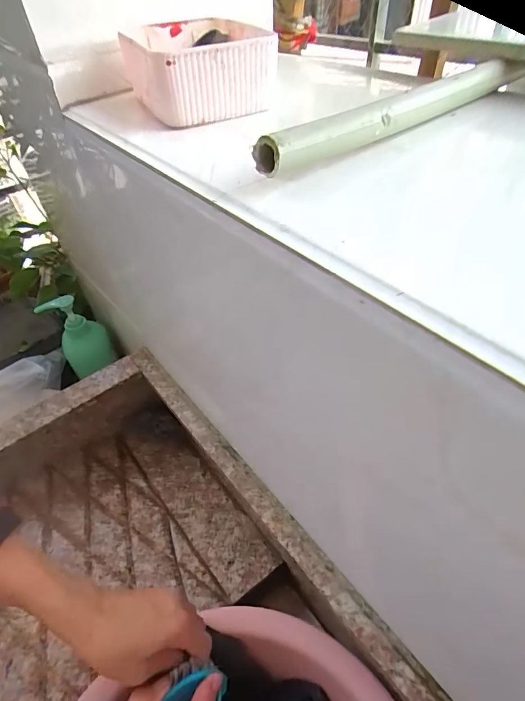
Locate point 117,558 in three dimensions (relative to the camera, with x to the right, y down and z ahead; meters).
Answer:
(-0.170, 0.244, 0.468)

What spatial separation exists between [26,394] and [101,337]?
143 millimetres

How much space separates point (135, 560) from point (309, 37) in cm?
69.9

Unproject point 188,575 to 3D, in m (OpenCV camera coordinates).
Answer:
(-0.087, 0.261, 0.463)

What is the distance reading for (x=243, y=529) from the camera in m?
0.509

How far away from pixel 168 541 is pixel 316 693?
0.221 metres

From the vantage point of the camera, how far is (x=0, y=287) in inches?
30.32

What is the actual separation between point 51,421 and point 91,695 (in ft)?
0.915

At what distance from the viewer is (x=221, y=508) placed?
1.725 feet

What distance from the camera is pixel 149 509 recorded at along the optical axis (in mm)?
518

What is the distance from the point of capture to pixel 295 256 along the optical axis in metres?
0.180

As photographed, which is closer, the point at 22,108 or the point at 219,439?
the point at 219,439

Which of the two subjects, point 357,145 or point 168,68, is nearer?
point 357,145

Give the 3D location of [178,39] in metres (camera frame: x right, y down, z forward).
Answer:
(-0.073, -0.269, 0.344)

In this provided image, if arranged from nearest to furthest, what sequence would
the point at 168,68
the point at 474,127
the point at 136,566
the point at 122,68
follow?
the point at 168,68 < the point at 474,127 < the point at 122,68 < the point at 136,566

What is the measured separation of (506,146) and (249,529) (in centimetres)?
48.7

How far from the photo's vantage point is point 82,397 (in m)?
0.510

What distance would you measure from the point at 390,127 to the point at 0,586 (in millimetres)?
418

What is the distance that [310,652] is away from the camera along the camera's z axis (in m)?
0.393

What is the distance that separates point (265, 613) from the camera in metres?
0.416

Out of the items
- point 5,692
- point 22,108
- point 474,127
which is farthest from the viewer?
point 22,108

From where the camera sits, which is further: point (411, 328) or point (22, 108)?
point (22, 108)

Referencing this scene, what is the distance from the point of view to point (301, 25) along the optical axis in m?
0.514
